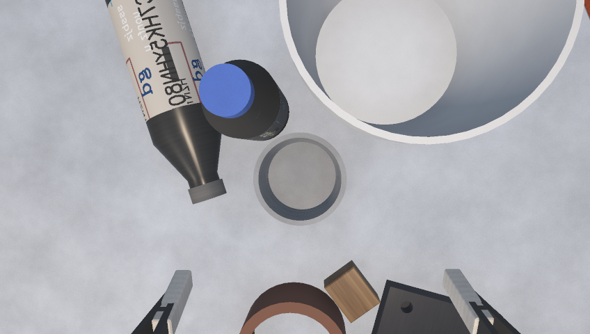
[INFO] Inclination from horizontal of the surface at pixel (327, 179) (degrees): 0°
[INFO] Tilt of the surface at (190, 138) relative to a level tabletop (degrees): 29°
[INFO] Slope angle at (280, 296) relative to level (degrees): 90°
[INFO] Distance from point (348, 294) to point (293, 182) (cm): 10.9 cm
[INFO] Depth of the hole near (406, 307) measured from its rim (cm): 1.2 cm
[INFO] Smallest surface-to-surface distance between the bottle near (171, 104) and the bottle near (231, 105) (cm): 0.5 cm
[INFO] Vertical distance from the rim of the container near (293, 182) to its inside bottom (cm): 4.1 cm
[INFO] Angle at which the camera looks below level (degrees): 86°
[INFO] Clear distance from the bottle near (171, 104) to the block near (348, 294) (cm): 11.8 cm
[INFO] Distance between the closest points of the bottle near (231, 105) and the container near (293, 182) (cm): 0.5 cm
